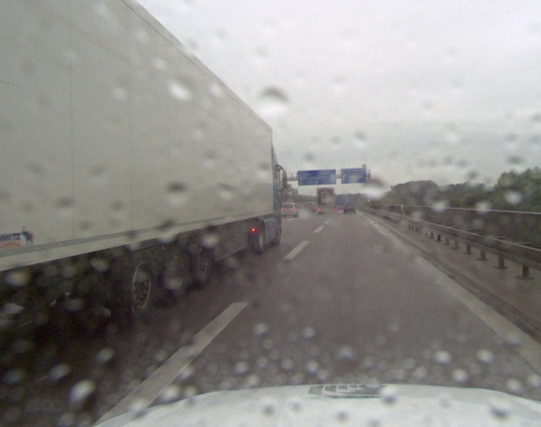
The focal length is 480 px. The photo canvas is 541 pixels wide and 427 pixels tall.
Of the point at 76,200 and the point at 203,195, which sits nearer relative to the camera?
the point at 76,200

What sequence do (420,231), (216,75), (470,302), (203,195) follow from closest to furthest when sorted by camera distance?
1. (470,302)
2. (203,195)
3. (216,75)
4. (420,231)

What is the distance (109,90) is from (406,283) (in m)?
5.44

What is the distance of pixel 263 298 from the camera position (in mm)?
7398

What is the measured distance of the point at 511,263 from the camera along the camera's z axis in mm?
8803

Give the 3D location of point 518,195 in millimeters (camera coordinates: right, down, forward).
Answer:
(32780, -2337, 59249)

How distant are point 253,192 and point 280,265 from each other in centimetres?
242

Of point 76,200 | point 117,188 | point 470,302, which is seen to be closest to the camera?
point 76,200

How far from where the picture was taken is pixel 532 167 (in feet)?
191

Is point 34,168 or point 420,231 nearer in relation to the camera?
point 34,168

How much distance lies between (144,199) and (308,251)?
27.6ft

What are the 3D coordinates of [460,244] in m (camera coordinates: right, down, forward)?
(5.44, 0.87, 13.08)

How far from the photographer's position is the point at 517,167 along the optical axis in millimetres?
61626

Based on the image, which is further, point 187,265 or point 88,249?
point 187,265

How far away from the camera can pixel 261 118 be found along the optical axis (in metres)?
14.5

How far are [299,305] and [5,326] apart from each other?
13.0 ft

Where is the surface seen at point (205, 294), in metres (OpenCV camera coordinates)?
(-0.96, 1.27, 7.96)

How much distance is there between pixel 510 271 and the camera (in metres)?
8.09

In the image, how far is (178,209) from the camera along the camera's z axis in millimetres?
7418

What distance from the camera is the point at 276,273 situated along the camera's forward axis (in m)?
9.92

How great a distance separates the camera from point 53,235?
14.3 ft

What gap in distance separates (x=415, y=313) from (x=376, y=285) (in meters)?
2.05

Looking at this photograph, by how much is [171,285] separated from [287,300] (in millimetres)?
1688
